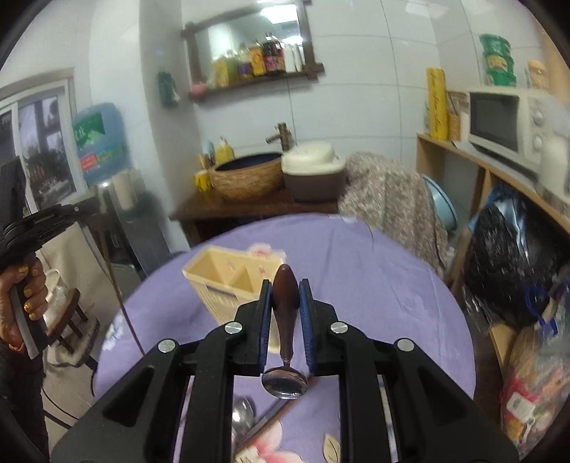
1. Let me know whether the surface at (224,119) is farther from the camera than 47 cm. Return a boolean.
True
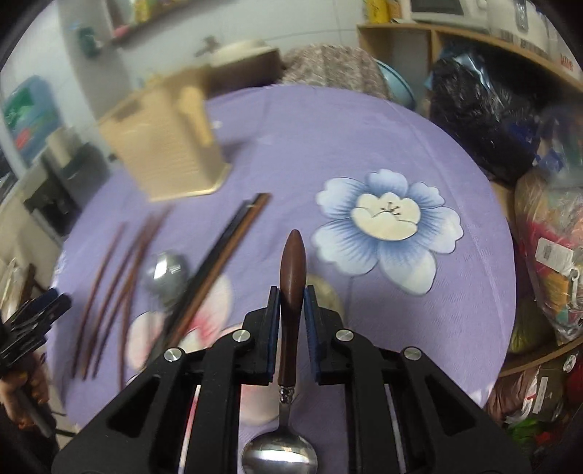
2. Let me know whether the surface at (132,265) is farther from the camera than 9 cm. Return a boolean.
True
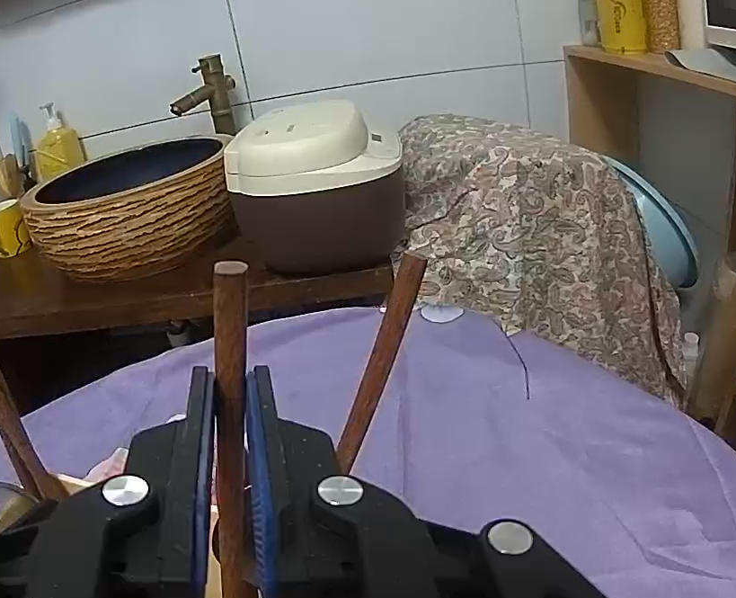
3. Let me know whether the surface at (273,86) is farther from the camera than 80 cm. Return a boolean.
True
